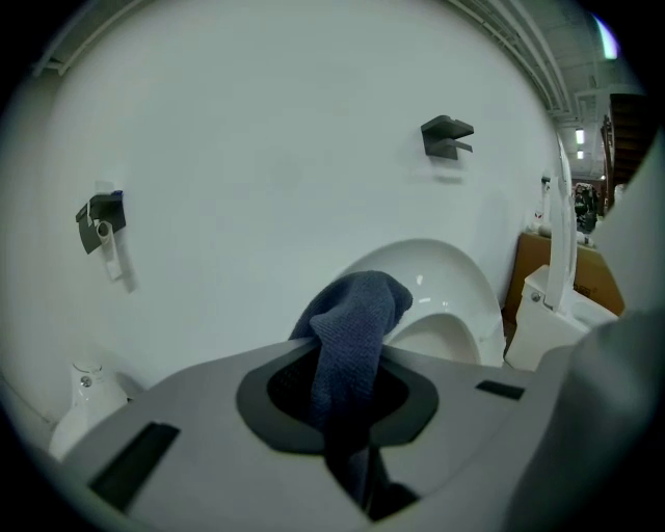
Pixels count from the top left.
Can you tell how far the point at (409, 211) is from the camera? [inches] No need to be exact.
Approximately 17 inches.
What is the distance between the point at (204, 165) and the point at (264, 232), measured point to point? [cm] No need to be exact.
Approximately 23 centimetres.
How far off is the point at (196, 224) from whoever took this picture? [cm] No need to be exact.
Approximately 32 centimetres.
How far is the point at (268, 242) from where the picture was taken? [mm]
Approximately 371 millimetres.
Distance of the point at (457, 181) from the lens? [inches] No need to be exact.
Approximately 17 inches.
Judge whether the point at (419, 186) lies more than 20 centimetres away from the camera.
Yes.
